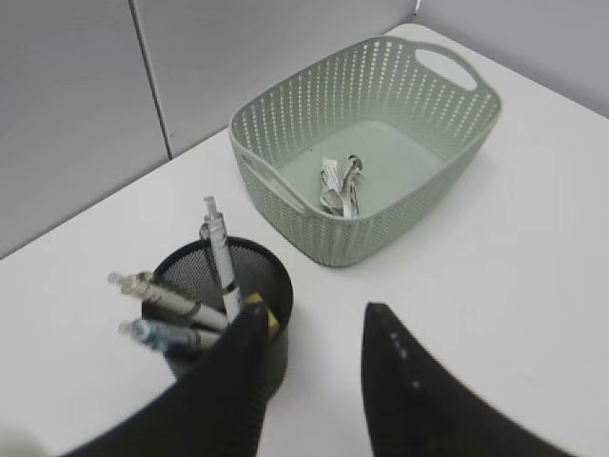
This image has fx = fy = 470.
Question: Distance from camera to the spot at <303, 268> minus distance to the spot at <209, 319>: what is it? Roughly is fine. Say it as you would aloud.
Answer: twelve centimetres

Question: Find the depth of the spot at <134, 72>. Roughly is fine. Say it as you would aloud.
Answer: thirty-eight centimetres

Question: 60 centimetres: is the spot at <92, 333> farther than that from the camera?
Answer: nope

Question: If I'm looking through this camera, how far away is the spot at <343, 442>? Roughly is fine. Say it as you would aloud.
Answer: thirty-one centimetres

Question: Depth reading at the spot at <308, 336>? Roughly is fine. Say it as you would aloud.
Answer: thirty-six centimetres

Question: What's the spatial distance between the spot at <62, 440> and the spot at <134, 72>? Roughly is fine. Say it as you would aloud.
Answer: twenty-seven centimetres

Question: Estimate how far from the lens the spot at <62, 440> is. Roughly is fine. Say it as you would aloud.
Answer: thirty-one centimetres

